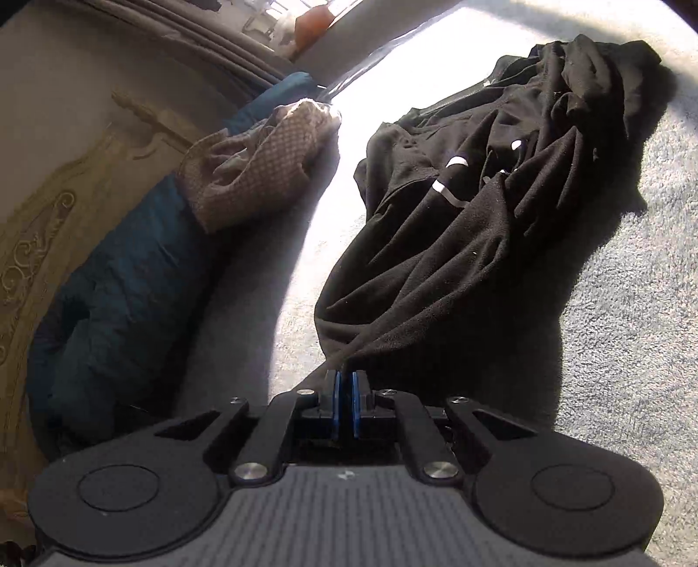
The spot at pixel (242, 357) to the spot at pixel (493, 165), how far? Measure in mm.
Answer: about 398mm
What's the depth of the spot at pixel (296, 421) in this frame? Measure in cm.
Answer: about 8cm
